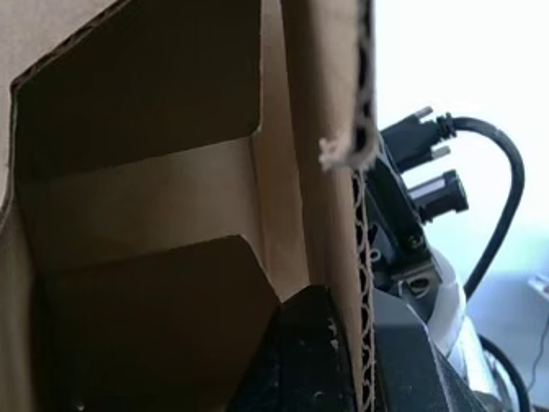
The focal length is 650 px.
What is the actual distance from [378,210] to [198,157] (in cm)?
7.3

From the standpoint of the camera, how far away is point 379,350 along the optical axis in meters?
0.07

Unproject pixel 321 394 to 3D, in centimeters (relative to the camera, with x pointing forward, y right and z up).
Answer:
(6.6, 0.5, -2.0)

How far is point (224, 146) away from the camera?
165 mm

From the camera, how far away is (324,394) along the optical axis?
6.6cm

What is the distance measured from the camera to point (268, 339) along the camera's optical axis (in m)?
0.08

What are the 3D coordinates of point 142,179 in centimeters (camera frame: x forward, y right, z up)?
(16.0, -3.2, 0.7)

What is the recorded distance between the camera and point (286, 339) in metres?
0.07

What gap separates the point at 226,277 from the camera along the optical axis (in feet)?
0.55

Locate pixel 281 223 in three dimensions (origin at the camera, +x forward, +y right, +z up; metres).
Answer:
(0.162, 0.002, -0.004)

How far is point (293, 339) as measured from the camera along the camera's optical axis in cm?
7.5

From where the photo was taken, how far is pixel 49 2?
0.207 ft

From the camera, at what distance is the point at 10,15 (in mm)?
63
